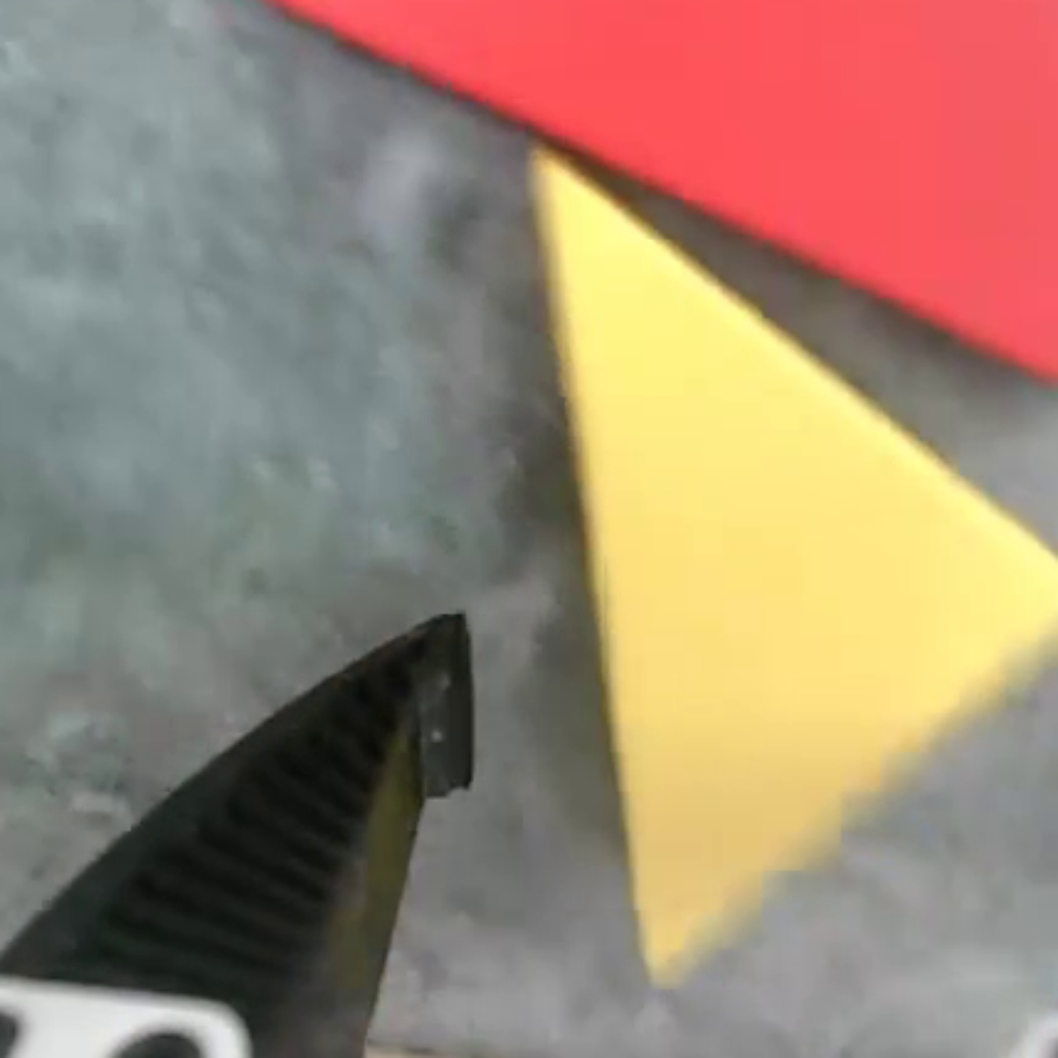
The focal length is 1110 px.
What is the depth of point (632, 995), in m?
0.162
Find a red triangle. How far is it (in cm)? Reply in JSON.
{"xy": [773, 85], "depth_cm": 10.6}
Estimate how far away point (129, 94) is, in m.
0.111
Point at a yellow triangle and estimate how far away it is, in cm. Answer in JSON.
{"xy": [773, 578], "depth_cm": 11.8}
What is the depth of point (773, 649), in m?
0.121
